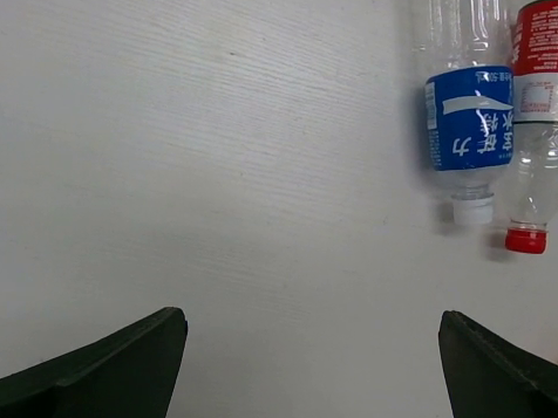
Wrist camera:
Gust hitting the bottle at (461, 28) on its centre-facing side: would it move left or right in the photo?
right

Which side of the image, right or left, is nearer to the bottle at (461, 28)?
right

